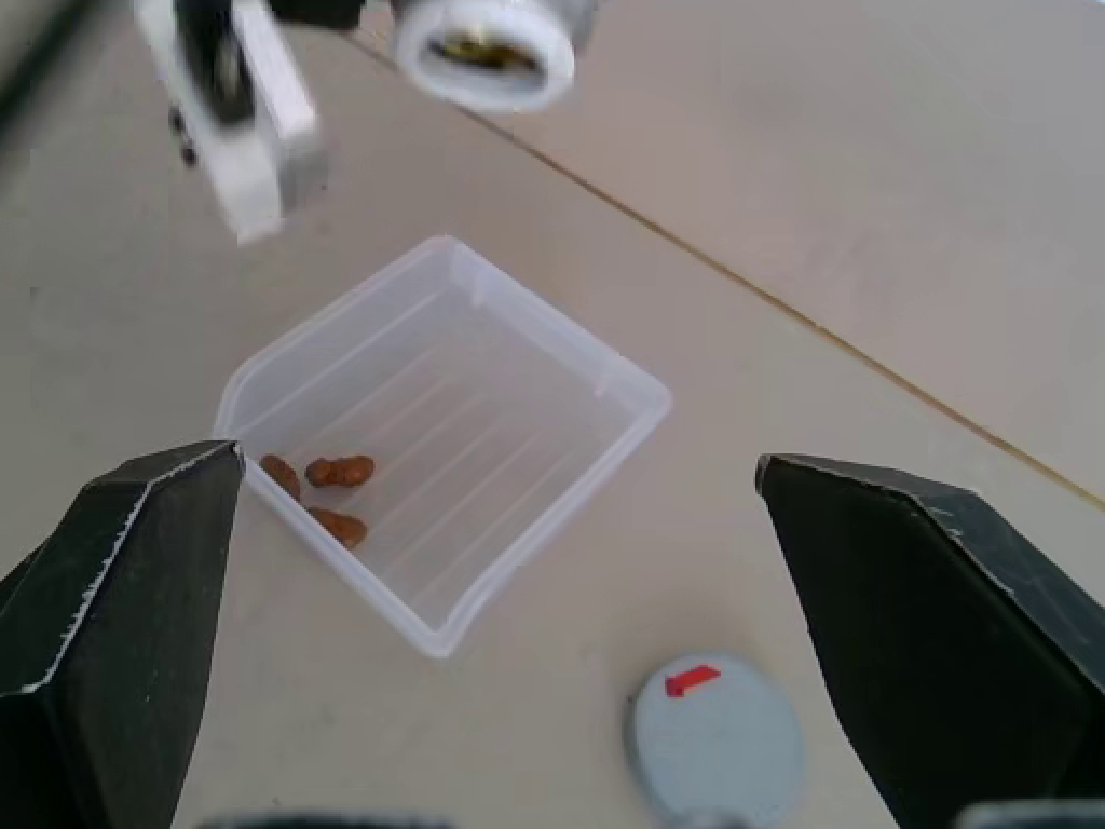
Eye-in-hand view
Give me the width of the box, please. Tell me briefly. Somewhere near 4.1 inches.
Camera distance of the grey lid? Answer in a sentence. That's 9.3 inches.
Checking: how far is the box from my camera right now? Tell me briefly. Looks like 12.1 inches.
